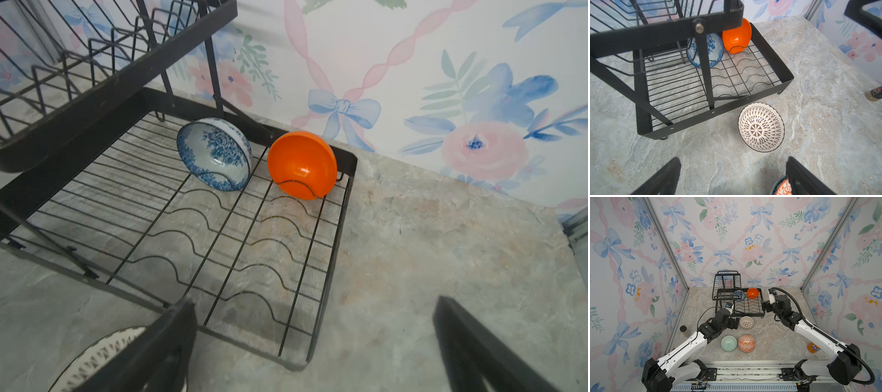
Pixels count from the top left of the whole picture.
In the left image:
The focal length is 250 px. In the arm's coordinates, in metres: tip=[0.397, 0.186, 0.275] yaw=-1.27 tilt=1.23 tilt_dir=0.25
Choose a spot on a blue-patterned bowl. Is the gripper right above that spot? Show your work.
Blue-patterned bowl: pixel (213, 154)
Spot straight below the gripper: (279, 386)
Offset right in the picture: about -0.139 m
Offset up in the picture: about 0.277 m
Picture right, in the arm's axes = (cos(yaw), sin(yaw)) = (cos(-1.27), sin(-1.27)) = (0.296, -0.955)
Picture up, in the arm's axes = (-sin(yaw), cos(yaw)) = (0.955, 0.296)
Move = offset right * picture right + offset up * picture up = -0.139 * (0.296, -0.955) + 0.277 * (0.955, 0.296) = (0.223, 0.215) m
New position = tip + move = (0.397, 0.186) + (0.223, 0.215) = (0.620, 0.401) m
Length of the move = sqrt(0.223^2 + 0.215^2) = 0.310 m
Lined up (within 0.02 m)? 0.310 >= 0.02, so no
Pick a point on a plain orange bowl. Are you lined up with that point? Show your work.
Plain orange bowl: pixel (302, 164)
Spot straight below the gripper: (279, 386)
Offset right in the picture: about 0.008 m
Offset up in the picture: about 0.259 m
Picture right, in the arm's axes = (cos(yaw), sin(yaw)) = (cos(-1.27), sin(-1.27)) = (0.296, -0.955)
Picture up, in the arm's axes = (-sin(yaw), cos(yaw)) = (0.955, 0.296)
Move = offset right * picture right + offset up * picture up = 0.008 * (0.296, -0.955) + 0.259 * (0.955, 0.296) = (0.250, 0.069) m
New position = tip + move = (0.397, 0.186) + (0.250, 0.069) = (0.647, 0.255) m
Length of the move = sqrt(0.250^2 + 0.069^2) = 0.259 m
Lined up (within 0.02 m)? 0.259 >= 0.02, so no
